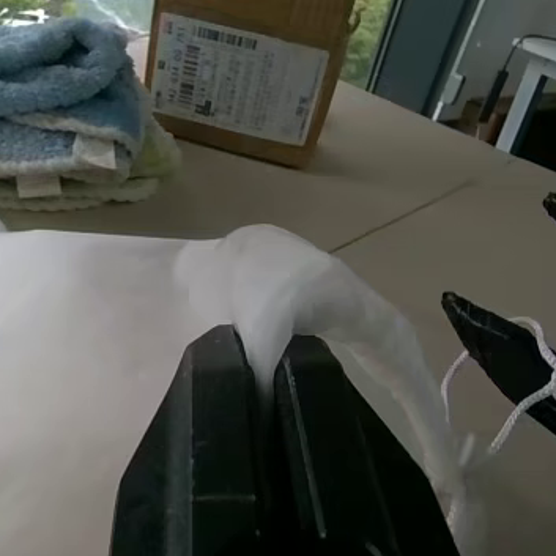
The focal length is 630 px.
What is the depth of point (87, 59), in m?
0.348
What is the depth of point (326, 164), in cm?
49.7
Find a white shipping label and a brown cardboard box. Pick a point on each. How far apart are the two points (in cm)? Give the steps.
White shipping label: pixel (246, 82), depth ≈ 45.1 cm
Brown cardboard box: pixel (254, 25), depth ≈ 43.0 cm
Gap across the image ≈ 3.3 cm
Depth gap = 45.1 - 43.0 = 2.1 cm
Total distance = sqrt(gap across the image^2 + depth gap^2) = sqrt(3.3^2 + 2.1^2) = 3.9 cm
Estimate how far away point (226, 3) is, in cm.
42.7
